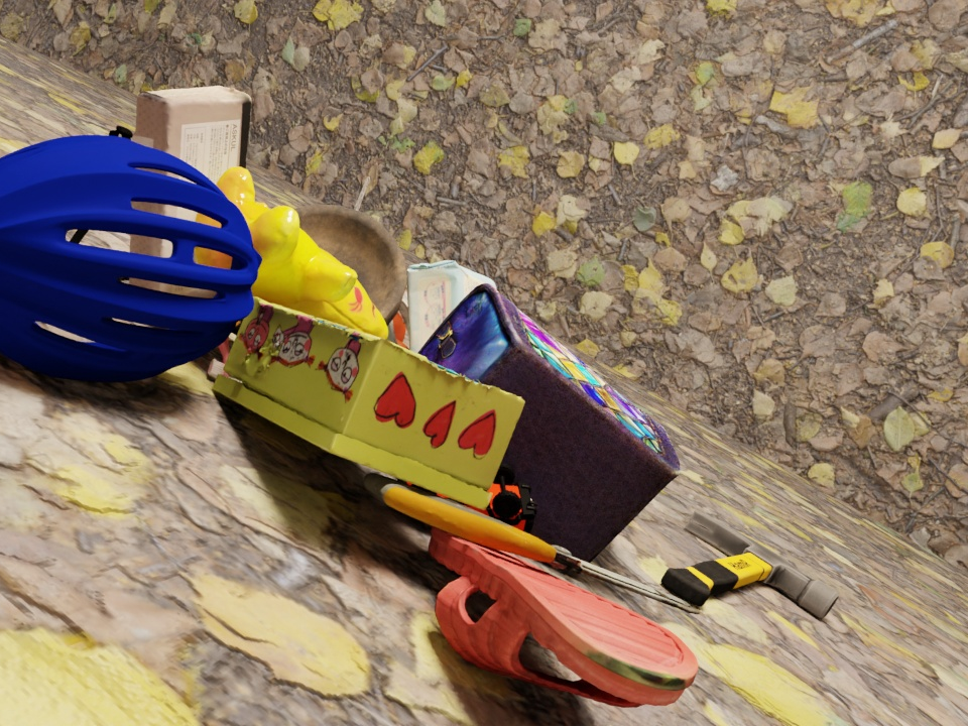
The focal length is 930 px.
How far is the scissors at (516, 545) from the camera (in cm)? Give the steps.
Edge pixels: (365, 485), (698, 612)
Actual size parallel to the image plane: about 22.2 cm
Size in pixels = sqrt((698 - 365)^2 + (612 - 485)^2) = 356 px
Distance from the camera = focal length * actual size / size in pixels = 930 * 22.2 / 356 = 58.0 cm
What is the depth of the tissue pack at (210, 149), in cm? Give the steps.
Edge pixels: (199, 86), (173, 294)
Actual size parallel to the image plane: about 17.4 cm
Size in pixels = sqrt((199 - 173)^2 + (294 - 86)^2) = 210 px
Distance from the camera = focal length * actual size / size in pixels = 930 * 17.4 / 210 = 77.1 cm
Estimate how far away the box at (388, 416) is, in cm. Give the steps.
Edge pixels: (228, 351), (504, 455)
Actual size parallel to the image plane: about 20.0 cm
Size in pixels = sqrt((504 - 228)^2 + (455 - 351)^2) = 295 px
Distance from the camera = focal length * actual size / size in pixels = 930 * 20.0 / 295 = 63.1 cm
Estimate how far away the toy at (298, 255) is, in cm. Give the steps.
Edge pixels: (226, 170), (386, 338)
Actual size parallel to the image plane: about 19.4 cm
Size in pixels = sqrt((386 - 226)^2 + (338 - 170)^2) = 232 px
Distance from the camera = focal length * actual size / size in pixels = 930 * 19.4 / 232 = 77.8 cm
